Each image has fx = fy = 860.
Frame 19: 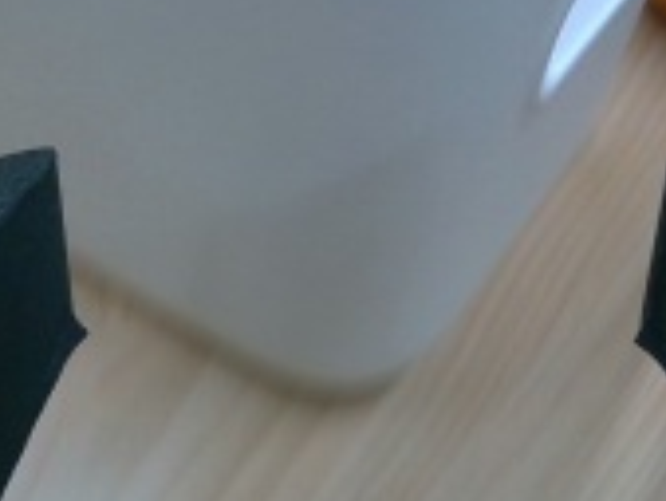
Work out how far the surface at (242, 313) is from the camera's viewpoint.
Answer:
21.7 centimeters
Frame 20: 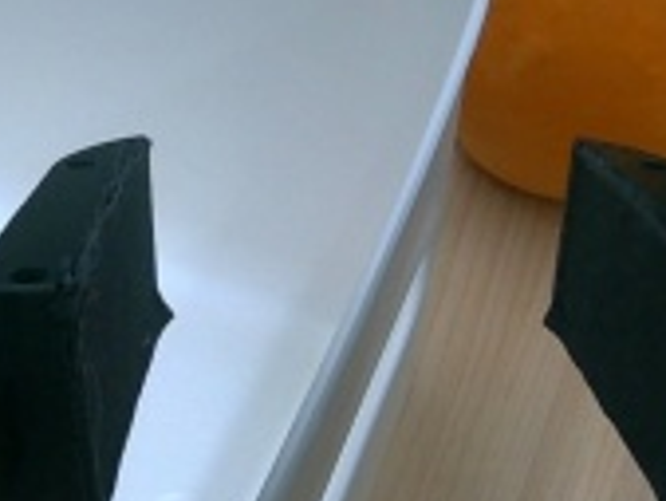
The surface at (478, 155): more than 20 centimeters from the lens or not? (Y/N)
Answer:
Y
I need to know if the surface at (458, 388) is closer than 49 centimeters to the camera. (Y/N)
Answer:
Y
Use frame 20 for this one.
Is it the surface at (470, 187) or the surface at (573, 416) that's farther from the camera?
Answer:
the surface at (470, 187)
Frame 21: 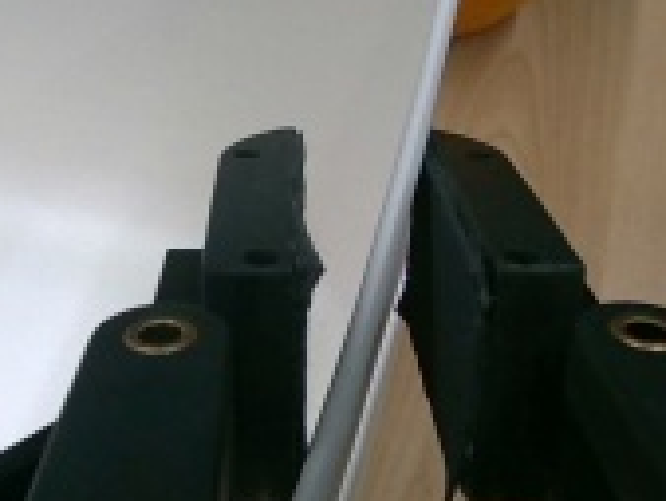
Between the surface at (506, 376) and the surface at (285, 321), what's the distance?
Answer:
2.1 centimeters
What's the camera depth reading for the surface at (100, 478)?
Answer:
6.0 centimeters
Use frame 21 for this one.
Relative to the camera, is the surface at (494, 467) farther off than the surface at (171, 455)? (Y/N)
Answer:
Y
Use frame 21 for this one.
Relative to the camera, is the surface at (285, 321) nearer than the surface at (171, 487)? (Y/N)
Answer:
N
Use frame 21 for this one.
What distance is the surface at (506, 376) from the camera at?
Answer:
8.1 centimeters
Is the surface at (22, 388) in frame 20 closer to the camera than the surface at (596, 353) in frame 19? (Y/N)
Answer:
Y
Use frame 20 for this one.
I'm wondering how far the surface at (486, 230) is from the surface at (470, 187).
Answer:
2.0 centimeters
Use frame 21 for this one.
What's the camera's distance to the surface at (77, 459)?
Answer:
6.1 centimeters
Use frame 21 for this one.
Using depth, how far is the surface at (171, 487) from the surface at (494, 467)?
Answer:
3.7 centimeters
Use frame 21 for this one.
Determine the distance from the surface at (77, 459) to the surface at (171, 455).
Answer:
0.7 centimeters
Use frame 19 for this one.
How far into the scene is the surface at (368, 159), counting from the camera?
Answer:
16.7 centimeters
